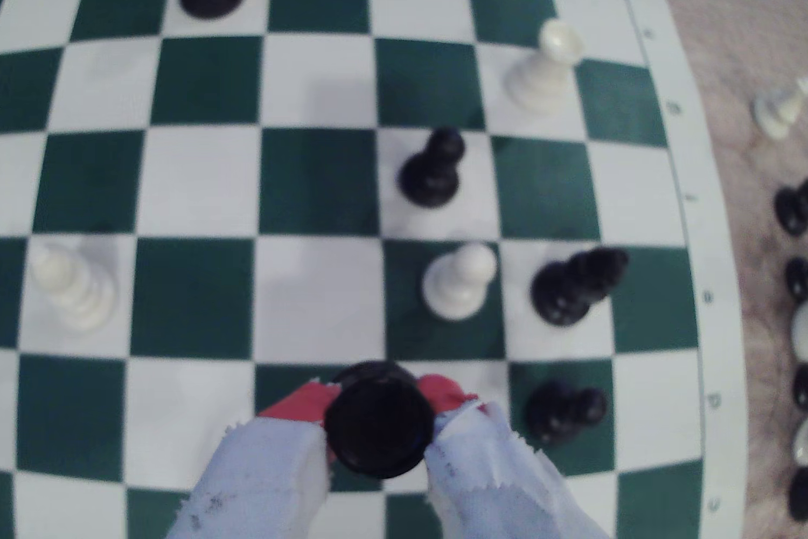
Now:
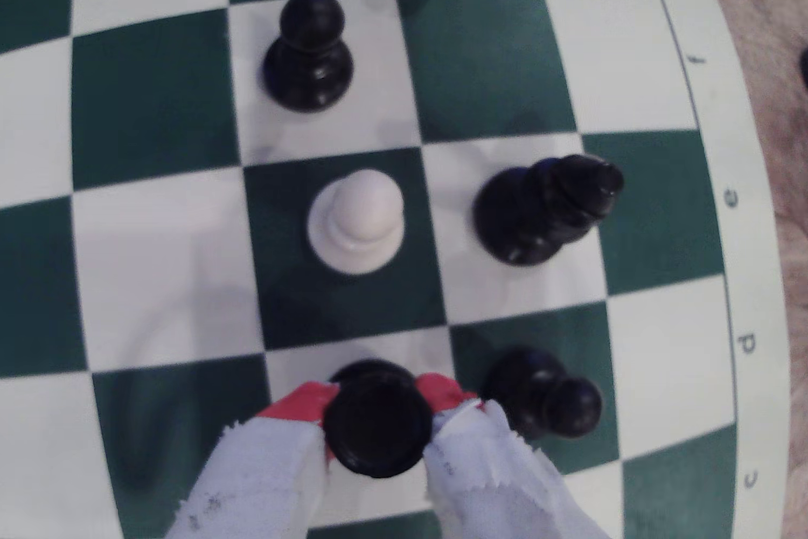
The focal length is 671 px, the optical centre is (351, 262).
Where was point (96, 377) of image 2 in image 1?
[259, 367]
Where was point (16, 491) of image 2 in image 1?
[169, 448]
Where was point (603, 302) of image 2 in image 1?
[610, 358]
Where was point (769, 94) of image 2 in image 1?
[745, 224]
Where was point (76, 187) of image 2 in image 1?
[260, 233]
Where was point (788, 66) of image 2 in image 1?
[764, 203]
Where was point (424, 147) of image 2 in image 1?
[501, 242]
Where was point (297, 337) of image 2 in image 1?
[408, 355]
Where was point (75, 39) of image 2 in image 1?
[263, 129]
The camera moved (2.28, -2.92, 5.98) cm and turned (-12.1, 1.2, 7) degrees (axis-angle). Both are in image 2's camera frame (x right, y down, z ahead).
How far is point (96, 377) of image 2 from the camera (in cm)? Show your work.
In image 1: (259, 367)
Lens distortion: too large to triangulate
Estimated depth ≈ 12.2 cm
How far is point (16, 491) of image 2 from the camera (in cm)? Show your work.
In image 1: (169, 448)
Lens distortion: too large to triangulate
Estimated depth ≈ 11.8 cm
